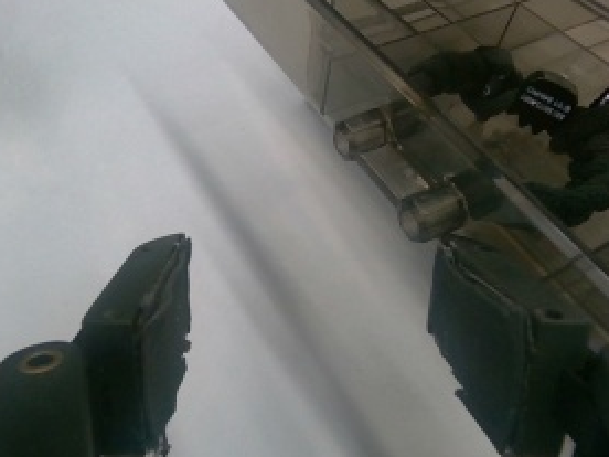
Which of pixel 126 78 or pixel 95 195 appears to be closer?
pixel 95 195

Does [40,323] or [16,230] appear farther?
[16,230]

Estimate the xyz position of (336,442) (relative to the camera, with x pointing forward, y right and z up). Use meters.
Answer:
(0.156, 0.010, -0.070)

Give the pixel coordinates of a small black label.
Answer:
(546,100)

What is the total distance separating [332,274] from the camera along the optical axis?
192 millimetres

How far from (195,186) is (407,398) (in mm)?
124

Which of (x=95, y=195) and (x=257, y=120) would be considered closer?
(x=95, y=195)

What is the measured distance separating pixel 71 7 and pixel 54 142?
118mm

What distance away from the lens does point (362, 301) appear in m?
0.186

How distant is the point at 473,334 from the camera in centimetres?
8.3

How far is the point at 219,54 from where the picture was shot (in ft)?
0.885

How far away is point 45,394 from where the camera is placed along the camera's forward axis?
58 mm

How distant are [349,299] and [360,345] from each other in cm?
1.9

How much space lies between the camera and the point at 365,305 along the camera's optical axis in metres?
0.186

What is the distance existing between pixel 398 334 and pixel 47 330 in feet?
0.427

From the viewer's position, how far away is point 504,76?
0.710ft

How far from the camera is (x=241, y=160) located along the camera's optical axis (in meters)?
0.224

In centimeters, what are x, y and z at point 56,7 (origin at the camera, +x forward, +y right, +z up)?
(29.0, -15.4, 13.7)
